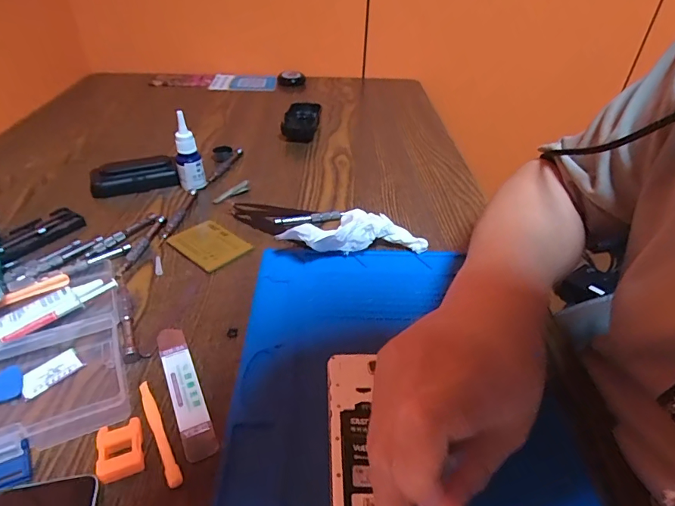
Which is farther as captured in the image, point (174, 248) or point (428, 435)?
point (174, 248)

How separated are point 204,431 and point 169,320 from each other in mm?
115

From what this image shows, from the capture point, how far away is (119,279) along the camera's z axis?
403 mm

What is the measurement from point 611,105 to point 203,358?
0.381 m

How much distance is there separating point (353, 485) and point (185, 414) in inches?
4.89

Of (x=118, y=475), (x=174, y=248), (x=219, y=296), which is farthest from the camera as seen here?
(x=174, y=248)

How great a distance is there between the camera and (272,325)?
14.20 inches

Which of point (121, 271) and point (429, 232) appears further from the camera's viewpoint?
point (429, 232)

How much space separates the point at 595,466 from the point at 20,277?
1.587 ft

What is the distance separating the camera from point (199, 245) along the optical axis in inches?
17.47

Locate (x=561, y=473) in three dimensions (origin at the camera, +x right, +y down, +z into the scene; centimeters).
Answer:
(14.2, 13.9, 27.3)

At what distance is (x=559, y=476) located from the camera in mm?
271

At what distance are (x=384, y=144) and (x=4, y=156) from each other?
0.514m

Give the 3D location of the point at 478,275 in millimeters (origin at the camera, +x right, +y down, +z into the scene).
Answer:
(90, 14, 274)

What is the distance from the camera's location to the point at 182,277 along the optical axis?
0.413 metres

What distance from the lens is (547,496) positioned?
0.860 feet

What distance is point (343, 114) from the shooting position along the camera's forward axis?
0.752m

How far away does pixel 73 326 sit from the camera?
33.6 cm

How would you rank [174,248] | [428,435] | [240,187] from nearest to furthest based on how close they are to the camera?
[428,435], [174,248], [240,187]

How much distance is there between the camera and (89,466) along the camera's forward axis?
0.872ft

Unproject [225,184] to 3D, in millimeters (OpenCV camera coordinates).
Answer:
(-141, -87, 546)

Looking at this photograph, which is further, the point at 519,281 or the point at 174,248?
the point at 174,248

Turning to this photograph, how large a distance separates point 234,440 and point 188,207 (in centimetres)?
30.2
